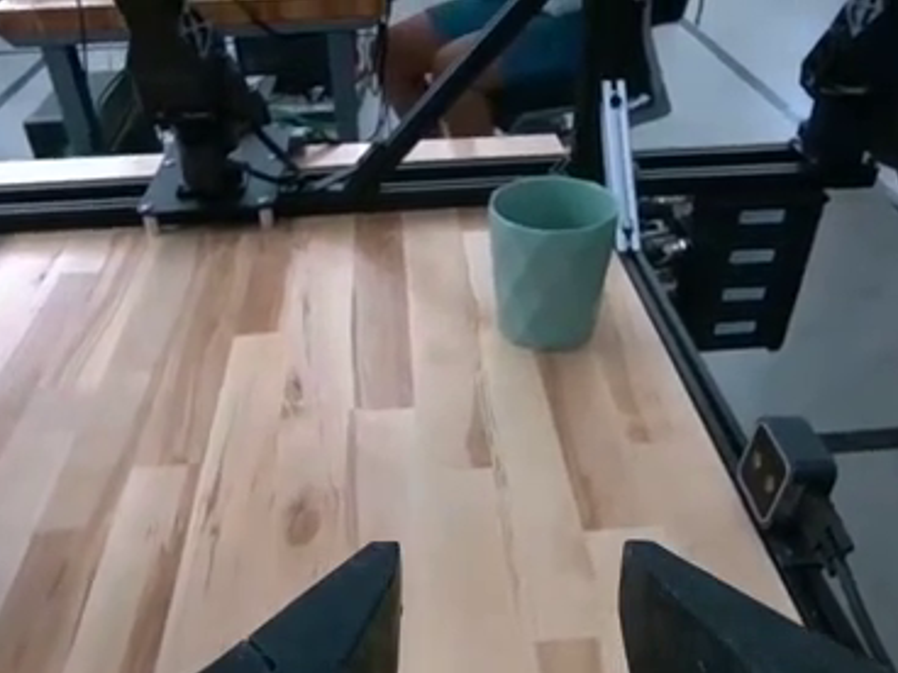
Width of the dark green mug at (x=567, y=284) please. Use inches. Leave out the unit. 3.1
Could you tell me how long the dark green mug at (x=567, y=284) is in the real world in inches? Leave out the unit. 4.9
